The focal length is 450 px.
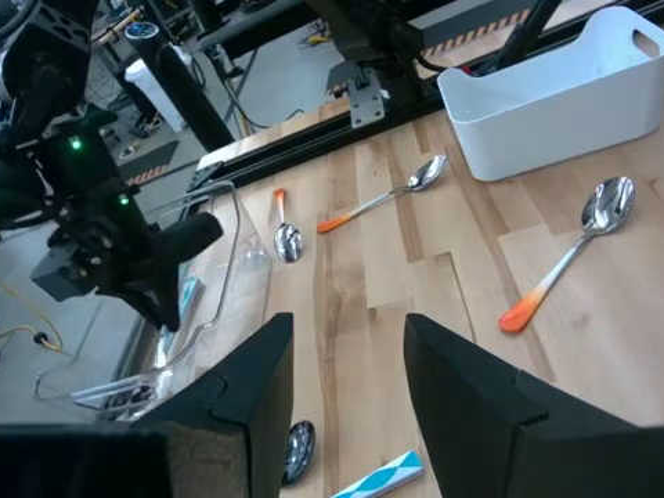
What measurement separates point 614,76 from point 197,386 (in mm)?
460

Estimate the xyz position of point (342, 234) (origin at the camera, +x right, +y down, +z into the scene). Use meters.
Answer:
(0.011, -0.017, 0.527)

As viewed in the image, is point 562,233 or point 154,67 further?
point 154,67

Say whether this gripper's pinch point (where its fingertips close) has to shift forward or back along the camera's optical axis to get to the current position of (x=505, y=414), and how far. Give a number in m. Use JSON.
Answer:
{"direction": "back", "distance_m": 0.047}

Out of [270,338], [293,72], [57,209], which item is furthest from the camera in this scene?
[293,72]

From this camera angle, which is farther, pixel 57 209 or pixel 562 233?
pixel 562 233

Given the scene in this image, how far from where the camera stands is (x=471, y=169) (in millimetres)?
488

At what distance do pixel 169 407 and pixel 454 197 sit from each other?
0.466 metres

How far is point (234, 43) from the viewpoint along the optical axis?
0.988 m

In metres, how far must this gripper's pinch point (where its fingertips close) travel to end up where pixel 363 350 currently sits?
0.296

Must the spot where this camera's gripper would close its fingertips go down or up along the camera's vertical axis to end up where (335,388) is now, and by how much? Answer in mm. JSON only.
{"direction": "down", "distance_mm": 98}

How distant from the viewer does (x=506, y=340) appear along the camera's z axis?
0.350 meters

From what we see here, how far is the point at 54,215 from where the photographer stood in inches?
14.28

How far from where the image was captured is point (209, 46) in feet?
3.229

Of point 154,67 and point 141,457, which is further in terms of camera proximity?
point 154,67

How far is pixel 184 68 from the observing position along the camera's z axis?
1.797 metres

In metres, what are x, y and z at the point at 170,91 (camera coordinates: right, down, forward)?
(-0.670, -0.651, 1.827)

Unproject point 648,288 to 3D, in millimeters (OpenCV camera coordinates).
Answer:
(230, 29, 336)

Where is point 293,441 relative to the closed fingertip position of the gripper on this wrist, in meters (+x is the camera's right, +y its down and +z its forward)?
(-0.034, 0.127, 0.229)

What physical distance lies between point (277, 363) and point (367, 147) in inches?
23.47

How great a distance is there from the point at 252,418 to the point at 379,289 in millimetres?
386

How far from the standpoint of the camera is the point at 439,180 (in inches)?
20.75

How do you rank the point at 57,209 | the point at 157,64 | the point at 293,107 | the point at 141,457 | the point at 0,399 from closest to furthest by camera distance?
the point at 141,457
the point at 57,209
the point at 157,64
the point at 0,399
the point at 293,107

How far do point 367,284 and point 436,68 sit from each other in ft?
1.193

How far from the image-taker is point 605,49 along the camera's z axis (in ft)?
1.636

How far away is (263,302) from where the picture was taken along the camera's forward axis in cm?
49.7

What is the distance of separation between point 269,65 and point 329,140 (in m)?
3.777
